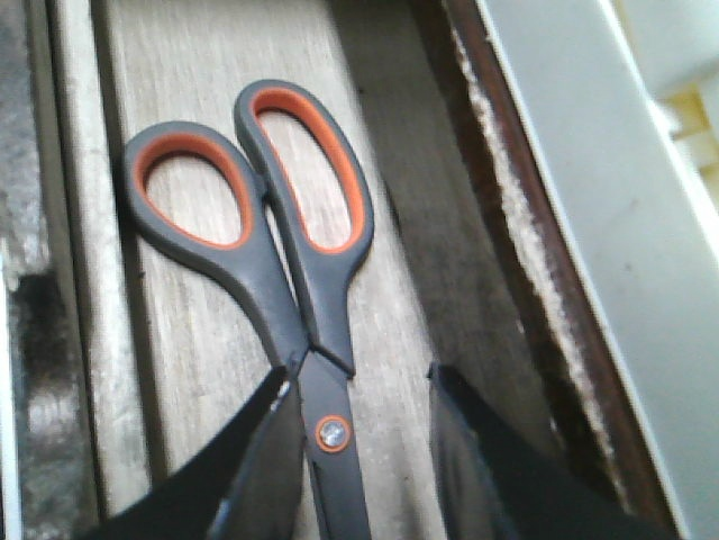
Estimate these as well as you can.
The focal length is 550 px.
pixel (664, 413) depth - 0.09 metres
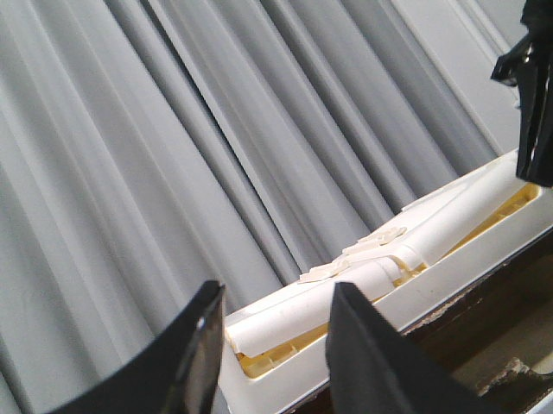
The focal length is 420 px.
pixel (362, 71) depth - 1.03 metres
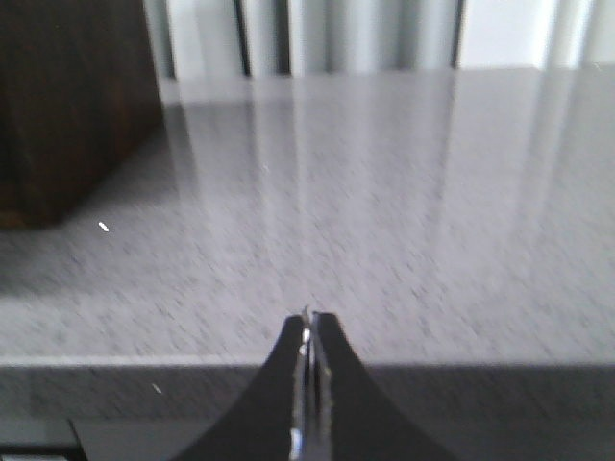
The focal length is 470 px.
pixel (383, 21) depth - 0.73 metres
